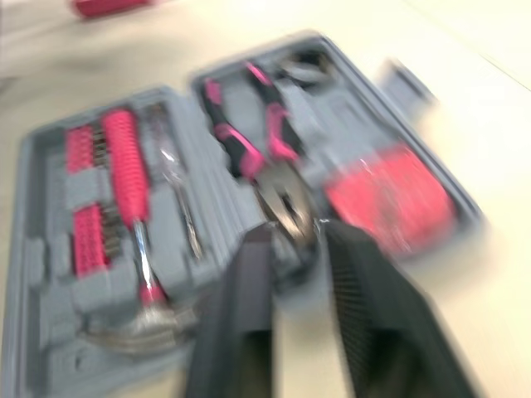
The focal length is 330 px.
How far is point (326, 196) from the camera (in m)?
0.188
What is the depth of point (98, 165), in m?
0.228
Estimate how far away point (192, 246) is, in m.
0.181
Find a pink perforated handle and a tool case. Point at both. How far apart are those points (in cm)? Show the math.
Pink perforated handle: pixel (128, 173), depth ≈ 21.3 cm
Tool case: pixel (347, 120), depth ≈ 22.3 cm
Gap in the image plane ≈ 15.0 cm
Depth gap = 22.3 - 21.3 = 1.0 cm
Distance = √(gap in the image plane² + depth gap²) = √(15.0² + 1.0²) = 15.0 cm
